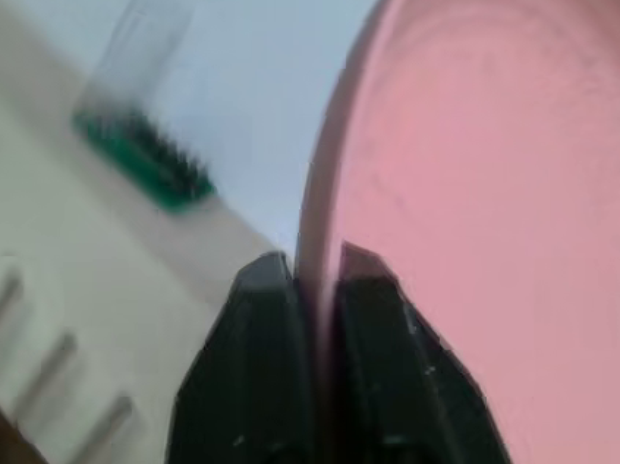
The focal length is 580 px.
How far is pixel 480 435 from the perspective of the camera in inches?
2.56

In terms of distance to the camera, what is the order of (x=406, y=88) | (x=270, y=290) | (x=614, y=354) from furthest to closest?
(x=614, y=354)
(x=406, y=88)
(x=270, y=290)

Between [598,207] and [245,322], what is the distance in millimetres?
153

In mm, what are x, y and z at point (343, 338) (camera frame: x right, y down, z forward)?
(4, 13, 72)

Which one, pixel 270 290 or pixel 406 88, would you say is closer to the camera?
pixel 270 290

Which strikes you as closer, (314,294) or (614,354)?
(314,294)

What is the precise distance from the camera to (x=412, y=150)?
13.4cm

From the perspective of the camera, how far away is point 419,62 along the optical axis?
134mm

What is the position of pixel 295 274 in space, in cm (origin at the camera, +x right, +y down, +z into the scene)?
(-0.2, 0.6, 8.5)

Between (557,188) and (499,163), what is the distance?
0.030 metres

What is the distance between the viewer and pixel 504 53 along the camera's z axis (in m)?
0.157

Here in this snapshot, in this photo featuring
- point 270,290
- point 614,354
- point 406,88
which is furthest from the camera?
point 614,354

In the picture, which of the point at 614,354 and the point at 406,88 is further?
the point at 614,354

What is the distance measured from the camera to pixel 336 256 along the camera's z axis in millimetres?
80

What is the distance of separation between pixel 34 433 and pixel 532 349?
27.6 centimetres

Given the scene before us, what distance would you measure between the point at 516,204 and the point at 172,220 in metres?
0.501

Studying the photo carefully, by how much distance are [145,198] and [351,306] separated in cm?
58.0

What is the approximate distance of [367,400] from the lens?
65mm

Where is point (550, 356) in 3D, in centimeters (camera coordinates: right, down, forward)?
(6.5, 3.4, 16.5)

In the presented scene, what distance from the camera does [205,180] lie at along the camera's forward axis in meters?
0.716

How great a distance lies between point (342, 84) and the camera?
94 millimetres

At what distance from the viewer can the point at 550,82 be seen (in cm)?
17.3
